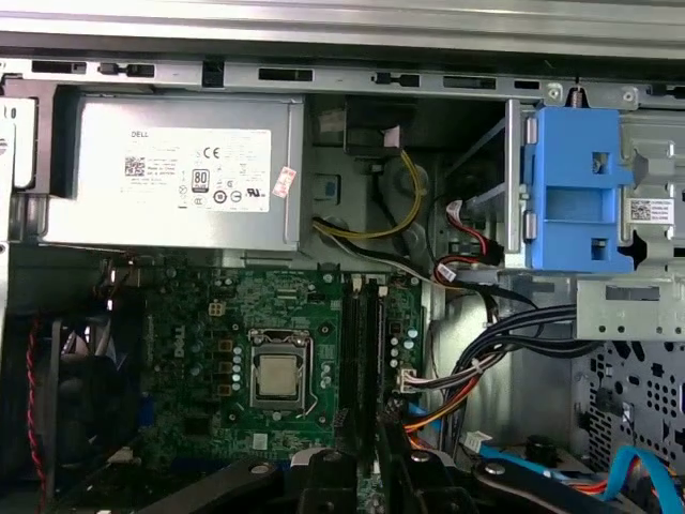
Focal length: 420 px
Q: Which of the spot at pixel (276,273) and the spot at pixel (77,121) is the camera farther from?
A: the spot at pixel (276,273)
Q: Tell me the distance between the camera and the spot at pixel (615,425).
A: 13.0 in
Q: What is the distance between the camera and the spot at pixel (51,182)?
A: 8.1 in
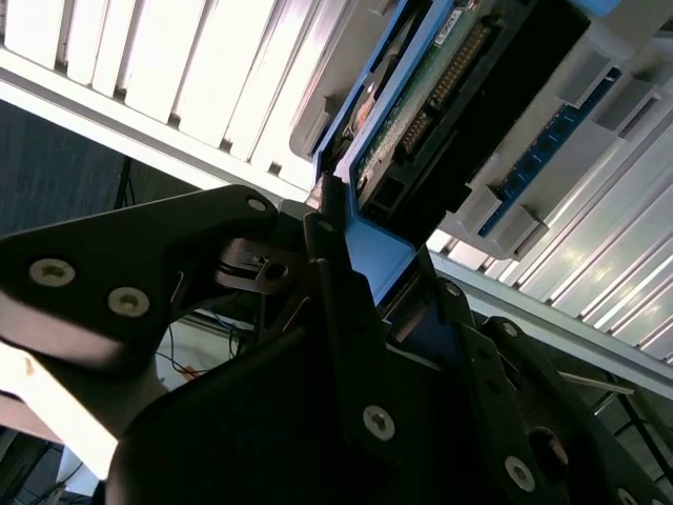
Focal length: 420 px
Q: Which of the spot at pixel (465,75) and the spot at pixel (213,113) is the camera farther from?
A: the spot at pixel (213,113)
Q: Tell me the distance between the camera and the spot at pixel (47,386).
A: 2.5 in
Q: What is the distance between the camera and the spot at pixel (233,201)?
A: 4.1 in
